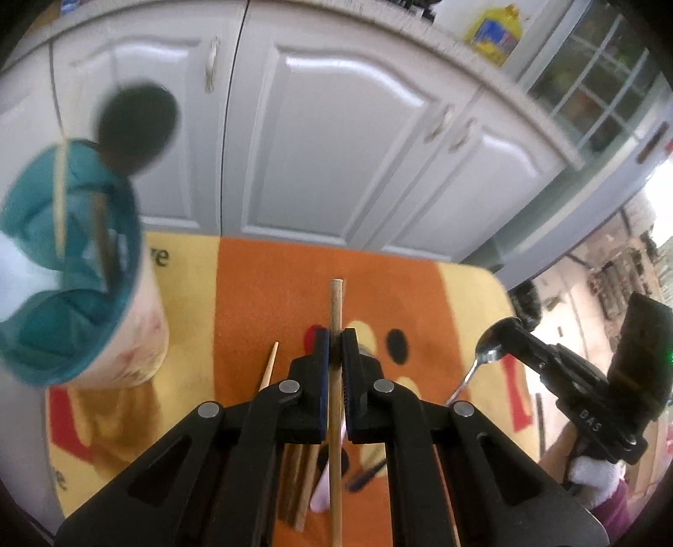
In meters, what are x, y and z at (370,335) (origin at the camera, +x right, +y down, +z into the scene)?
(0.036, 0.058, 0.243)

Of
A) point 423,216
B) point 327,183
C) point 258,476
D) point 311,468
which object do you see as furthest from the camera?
point 423,216

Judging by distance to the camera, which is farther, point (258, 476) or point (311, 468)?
point (311, 468)

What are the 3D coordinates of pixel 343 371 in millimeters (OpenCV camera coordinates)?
(4, 35, 91)

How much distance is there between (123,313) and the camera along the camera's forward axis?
8.1cm

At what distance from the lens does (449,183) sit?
1.942 ft

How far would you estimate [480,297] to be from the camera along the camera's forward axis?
1.070 feet

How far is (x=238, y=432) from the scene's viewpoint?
0.063m

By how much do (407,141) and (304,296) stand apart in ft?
1.414

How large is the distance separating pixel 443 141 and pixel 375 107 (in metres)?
0.175

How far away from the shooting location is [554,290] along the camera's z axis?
1373mm

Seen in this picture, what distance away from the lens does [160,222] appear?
0.627 metres

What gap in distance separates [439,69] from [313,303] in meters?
0.456

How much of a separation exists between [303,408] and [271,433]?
0.052 feet

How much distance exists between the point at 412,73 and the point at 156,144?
45.5 cm

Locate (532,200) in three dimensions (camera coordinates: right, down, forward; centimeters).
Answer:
(70.3, -26.3, 68.4)

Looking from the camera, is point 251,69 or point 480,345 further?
point 251,69

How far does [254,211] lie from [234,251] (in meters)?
0.453

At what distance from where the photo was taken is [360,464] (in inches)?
7.00

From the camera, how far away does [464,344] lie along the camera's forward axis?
27.5 centimetres

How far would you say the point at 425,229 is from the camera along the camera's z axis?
0.767 m

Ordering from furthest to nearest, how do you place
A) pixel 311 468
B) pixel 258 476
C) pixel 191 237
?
pixel 191 237 > pixel 311 468 > pixel 258 476

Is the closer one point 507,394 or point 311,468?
point 311,468
